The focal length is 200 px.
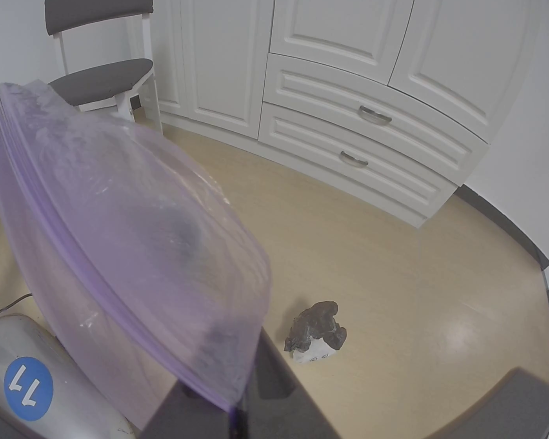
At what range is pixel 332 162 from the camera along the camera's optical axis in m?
0.788

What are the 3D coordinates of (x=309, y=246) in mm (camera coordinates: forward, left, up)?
(657, -115, -85)

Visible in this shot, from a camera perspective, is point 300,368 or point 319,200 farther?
point 319,200

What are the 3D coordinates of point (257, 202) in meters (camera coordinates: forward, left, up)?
(0.737, 0.062, 0.063)

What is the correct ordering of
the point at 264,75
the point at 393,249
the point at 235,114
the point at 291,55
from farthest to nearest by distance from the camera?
the point at 235,114 → the point at 393,249 → the point at 264,75 → the point at 291,55

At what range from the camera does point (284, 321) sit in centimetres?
49.4

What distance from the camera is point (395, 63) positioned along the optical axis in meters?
0.471

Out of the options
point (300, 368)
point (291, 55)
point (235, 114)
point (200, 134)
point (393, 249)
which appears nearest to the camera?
point (300, 368)

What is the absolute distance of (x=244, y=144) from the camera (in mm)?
911

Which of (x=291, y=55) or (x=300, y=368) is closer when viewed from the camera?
(x=300, y=368)

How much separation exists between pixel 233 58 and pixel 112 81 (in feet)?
1.641

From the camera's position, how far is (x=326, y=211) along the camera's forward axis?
770mm

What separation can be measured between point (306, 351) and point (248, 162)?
743mm

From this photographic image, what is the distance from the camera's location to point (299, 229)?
2.270 feet

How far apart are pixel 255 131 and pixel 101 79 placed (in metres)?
0.618

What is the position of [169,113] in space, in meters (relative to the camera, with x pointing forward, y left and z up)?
(0.923, 0.549, 0.584)

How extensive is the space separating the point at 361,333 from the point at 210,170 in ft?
2.559

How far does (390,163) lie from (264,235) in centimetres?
51.7

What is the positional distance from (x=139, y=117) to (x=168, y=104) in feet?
1.107

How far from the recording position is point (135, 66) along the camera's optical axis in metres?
0.370

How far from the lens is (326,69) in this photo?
55.6 centimetres

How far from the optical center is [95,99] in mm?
268
